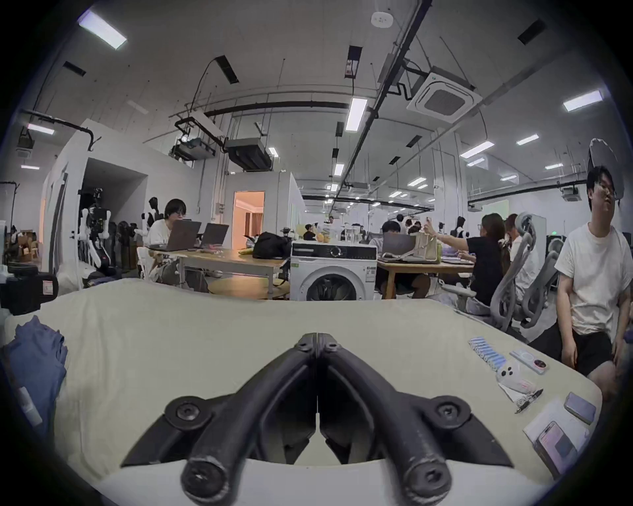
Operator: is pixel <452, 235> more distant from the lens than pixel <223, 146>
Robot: no
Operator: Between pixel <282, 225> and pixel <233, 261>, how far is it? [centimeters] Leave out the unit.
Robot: 518
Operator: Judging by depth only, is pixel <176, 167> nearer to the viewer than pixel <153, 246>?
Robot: no
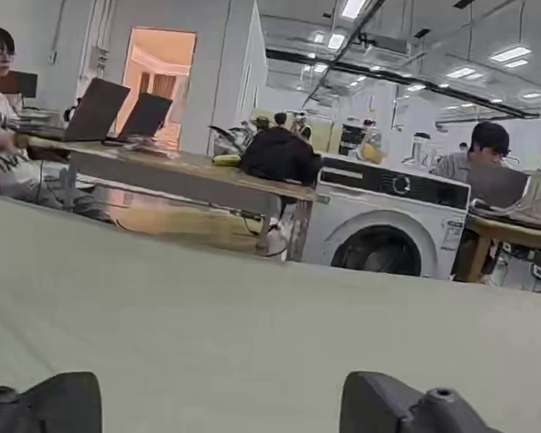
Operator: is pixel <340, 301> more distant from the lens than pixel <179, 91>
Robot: no
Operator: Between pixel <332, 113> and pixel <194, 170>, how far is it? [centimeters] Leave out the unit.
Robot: 690
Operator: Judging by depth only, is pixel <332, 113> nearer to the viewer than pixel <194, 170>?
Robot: no
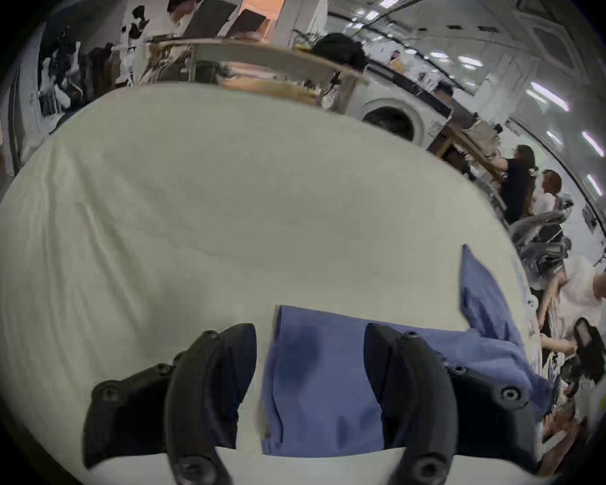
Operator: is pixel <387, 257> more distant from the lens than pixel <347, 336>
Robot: yes
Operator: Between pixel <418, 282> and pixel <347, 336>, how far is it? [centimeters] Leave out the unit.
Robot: 13
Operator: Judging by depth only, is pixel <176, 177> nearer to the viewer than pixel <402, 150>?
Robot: yes
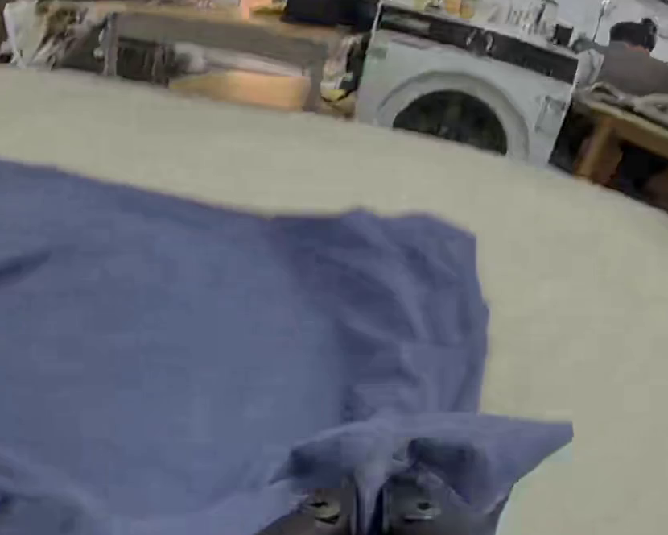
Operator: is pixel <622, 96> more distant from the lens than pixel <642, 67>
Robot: no
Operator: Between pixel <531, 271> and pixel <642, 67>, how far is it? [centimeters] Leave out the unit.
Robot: 131
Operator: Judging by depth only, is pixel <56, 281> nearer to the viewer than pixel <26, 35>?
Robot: yes
